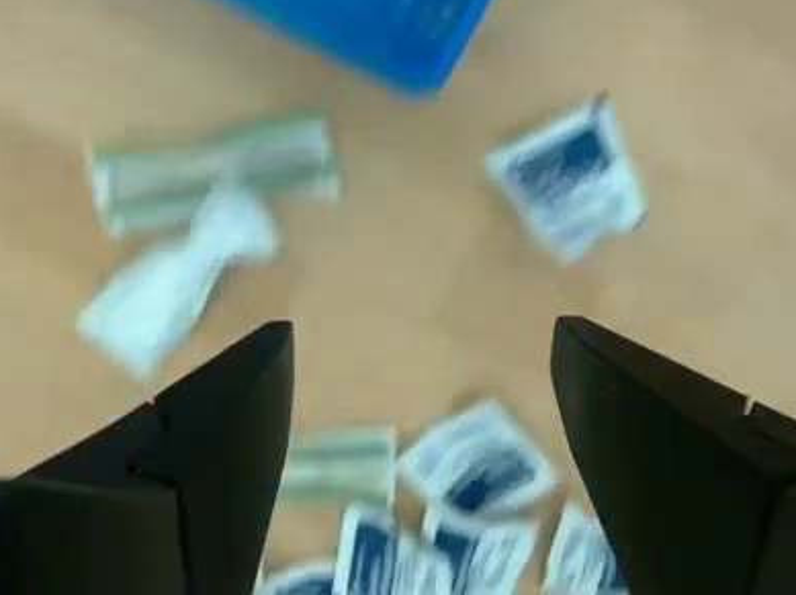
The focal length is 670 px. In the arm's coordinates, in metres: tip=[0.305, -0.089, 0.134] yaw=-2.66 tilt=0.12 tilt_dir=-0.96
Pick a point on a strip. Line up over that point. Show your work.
Strip: pixel (211, 176)
Going straight down, the gripper lands at: (399, 192)
Gap right in the image: about -0.069 m
Gap up in the image: about 0.006 m
Image right, in the arm's axes = (cos(yaw), sin(yaw)) = (cos(-2.66), sin(-2.66)) = (-0.886, -0.463)
Image up, in the arm's axes = (-sin(yaw), cos(yaw)) = (0.463, -0.886)
Move = gap right * image right + gap up * image up = -0.069 * (-0.886, -0.463) + 0.006 * (0.463, -0.886) = (0.064, 0.027) m
Goal = tip + move = (0.305, -0.089) + (0.064, 0.027) = (0.369, -0.062) m
Distance to move = sqrt(0.064^2 + 0.027^2) = 0.069 m
Lined up to begin with (within 0.02 m)? 0.069 >= 0.02, so no
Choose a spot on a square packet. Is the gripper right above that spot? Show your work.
Square packet: pixel (569, 176)
Going straight down, the gripper lands at: (399, 192)
Gap right in the image: about 0.062 m
Gap up in the image: about 0.006 m
Image right, in the arm's axes = (cos(yaw), sin(yaw)) = (cos(-2.66), sin(-2.66)) = (-0.886, -0.463)
Image up, in the arm's axes = (-sin(yaw), cos(yaw)) = (0.463, -0.886)
Move = gap right * image right + gap up * image up = 0.062 * (-0.886, -0.463) + 0.006 * (0.463, -0.886) = (-0.052, -0.034) m
Goal = tip + move = (0.305, -0.089) + (-0.052, -0.034) = (0.253, -0.123) m
Distance to move = sqrt((-0.052)^2 + (-0.034)^2) = 0.062 m
Lined up (within 0.02 m)? 0.062 >= 0.02, so no
